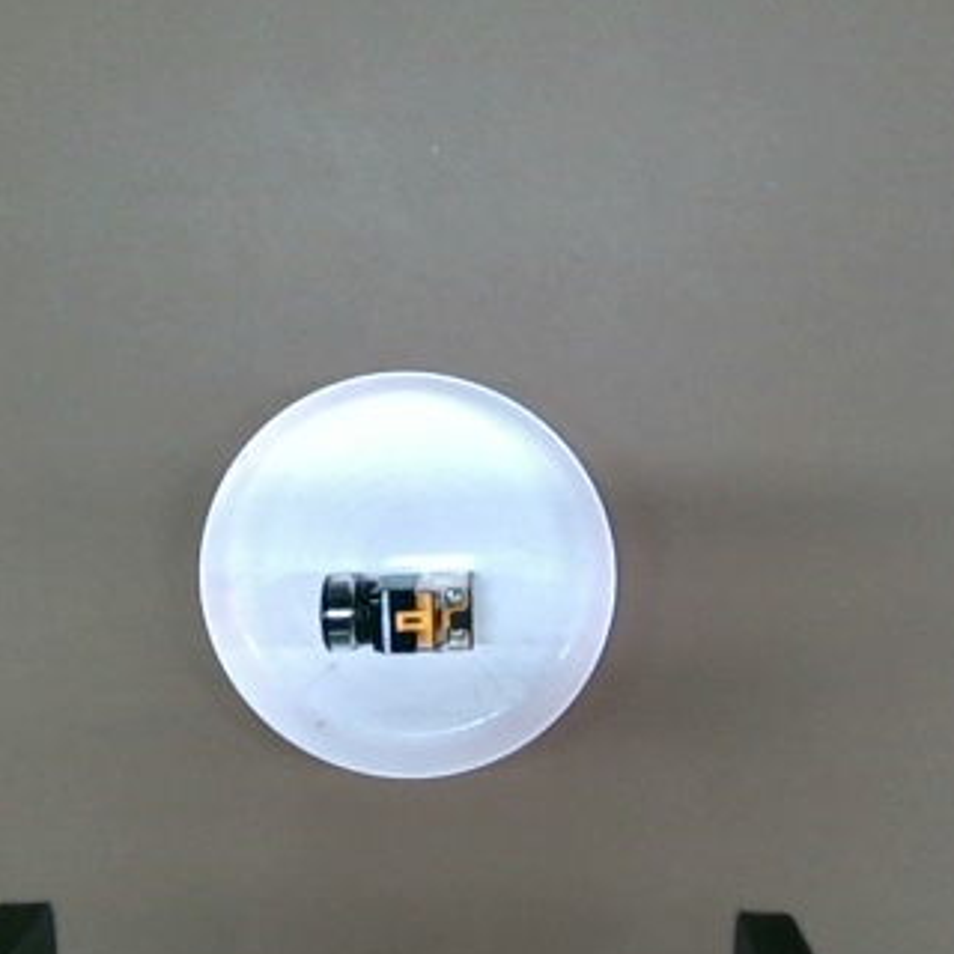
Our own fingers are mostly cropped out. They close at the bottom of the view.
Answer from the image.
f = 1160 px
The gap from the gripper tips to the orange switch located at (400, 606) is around 13 inches.
